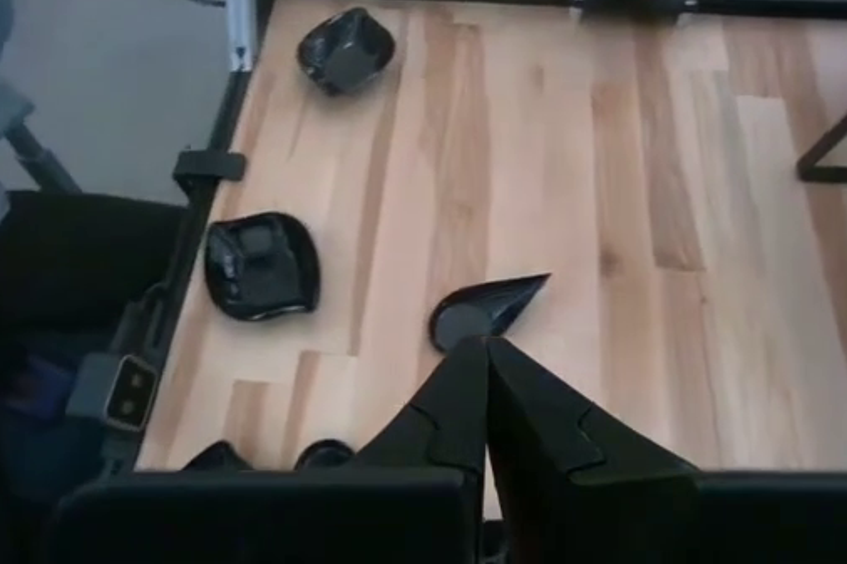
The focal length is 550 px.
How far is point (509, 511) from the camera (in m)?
0.09
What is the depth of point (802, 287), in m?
0.42
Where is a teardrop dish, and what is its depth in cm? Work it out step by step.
Position in the image: (486, 310)
Opposite edges: (429, 329), (538, 292)
Size in the image = √((538 - 429)² + (329 - 292)²) = 115 px
Actual size ≈ 8.4 cm
Distance from the camera = focal length × actual size / size in the image = 550 × 8.4 / 115 = 40.2 cm
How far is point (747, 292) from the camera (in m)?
0.42
